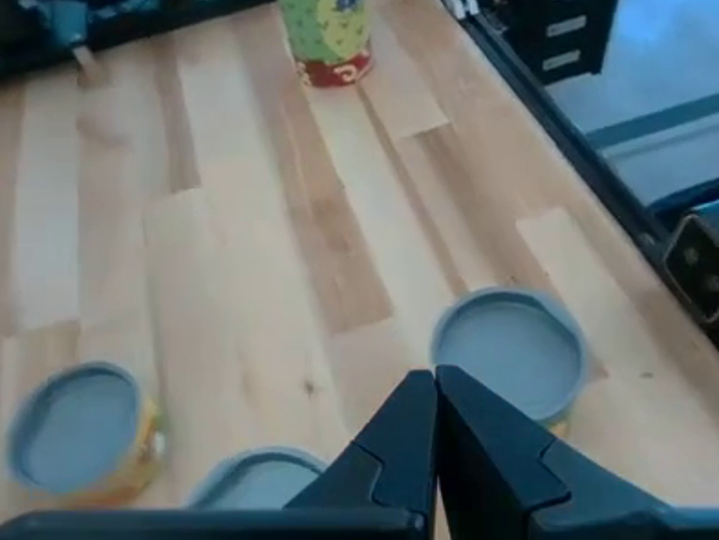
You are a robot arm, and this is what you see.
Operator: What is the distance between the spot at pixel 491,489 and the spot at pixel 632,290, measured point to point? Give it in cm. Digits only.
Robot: 27.9
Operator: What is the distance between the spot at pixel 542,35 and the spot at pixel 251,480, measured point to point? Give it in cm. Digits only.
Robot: 59.4
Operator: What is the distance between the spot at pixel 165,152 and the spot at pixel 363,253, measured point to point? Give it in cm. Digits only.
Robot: 18.2
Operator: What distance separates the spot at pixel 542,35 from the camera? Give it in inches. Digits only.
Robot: 25.7
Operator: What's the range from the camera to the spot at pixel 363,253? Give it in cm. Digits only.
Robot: 35.5
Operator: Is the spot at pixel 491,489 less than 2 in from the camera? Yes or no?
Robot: no
